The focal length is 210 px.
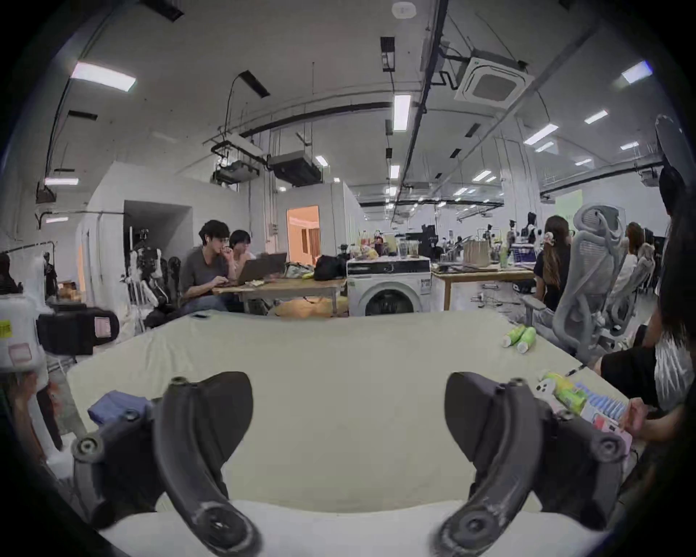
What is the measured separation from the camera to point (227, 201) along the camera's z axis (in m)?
5.079

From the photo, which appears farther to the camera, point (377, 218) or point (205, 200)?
point (377, 218)

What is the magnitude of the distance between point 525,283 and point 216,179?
7972mm

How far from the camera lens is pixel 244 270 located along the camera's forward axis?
132.2 cm

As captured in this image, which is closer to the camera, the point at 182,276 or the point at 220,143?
the point at 182,276

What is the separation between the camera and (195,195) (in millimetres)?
3963

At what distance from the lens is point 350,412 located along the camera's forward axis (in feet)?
1.354

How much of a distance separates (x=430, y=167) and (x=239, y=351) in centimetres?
925.0

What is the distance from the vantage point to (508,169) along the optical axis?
14.349 ft

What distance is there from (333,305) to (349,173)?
779.2 cm

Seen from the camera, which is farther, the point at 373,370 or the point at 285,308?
the point at 285,308

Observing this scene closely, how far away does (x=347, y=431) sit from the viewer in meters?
0.356

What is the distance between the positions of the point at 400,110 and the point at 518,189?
4.278 meters

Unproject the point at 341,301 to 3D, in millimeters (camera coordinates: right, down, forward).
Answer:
(-49, 166, 1521)

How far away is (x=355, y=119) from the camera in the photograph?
534.1 cm

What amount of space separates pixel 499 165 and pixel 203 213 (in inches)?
349.60

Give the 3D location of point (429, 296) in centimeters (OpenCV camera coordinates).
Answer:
(56.7, 12.5, 136.2)

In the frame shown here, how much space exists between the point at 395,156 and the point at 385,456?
9.030m

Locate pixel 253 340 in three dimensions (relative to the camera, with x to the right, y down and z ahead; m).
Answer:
(-0.425, 0.276, 0.839)

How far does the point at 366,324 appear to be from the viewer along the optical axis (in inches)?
40.08

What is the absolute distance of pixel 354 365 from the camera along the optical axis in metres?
0.628

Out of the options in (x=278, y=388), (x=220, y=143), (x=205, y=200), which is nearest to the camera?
(x=278, y=388)

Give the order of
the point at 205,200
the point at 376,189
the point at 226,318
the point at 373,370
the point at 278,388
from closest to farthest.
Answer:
the point at 278,388
the point at 373,370
the point at 226,318
the point at 205,200
the point at 376,189
